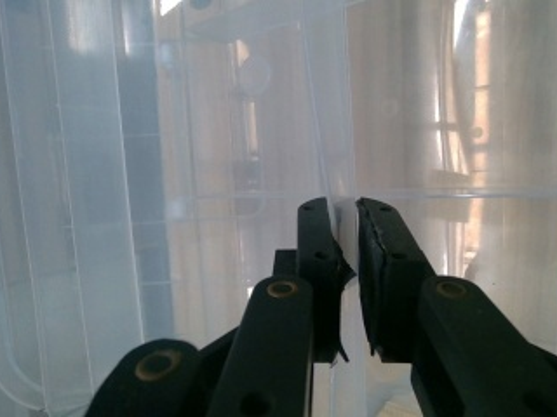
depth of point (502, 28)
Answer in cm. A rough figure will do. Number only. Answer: 23
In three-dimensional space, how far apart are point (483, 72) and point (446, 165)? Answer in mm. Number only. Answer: 66
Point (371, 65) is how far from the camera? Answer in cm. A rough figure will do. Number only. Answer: 27
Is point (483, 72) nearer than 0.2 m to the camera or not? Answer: nope
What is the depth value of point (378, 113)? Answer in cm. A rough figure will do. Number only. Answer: 27
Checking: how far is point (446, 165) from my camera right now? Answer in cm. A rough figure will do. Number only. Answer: 26
